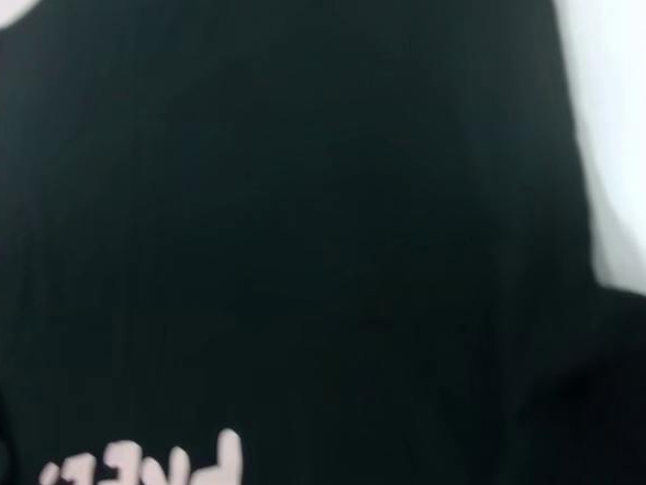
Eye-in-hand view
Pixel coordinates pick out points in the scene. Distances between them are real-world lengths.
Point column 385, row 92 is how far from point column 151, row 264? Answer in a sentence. The estimated distance from point column 385, row 92 to point column 151, row 264 is 18.1 cm.
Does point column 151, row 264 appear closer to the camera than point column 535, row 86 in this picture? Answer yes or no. No.
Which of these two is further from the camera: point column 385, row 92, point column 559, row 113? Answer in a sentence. In this photo, of point column 385, row 92 and point column 559, row 113, the more distant one is point column 385, row 92.
